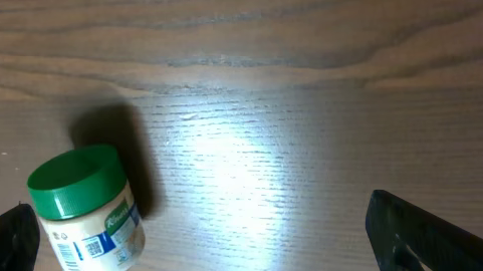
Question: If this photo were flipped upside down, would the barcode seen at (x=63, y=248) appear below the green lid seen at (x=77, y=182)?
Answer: No.

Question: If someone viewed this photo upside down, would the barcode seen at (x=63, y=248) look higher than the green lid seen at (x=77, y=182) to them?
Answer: Yes.

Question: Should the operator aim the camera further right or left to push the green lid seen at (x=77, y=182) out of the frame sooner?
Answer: Right.

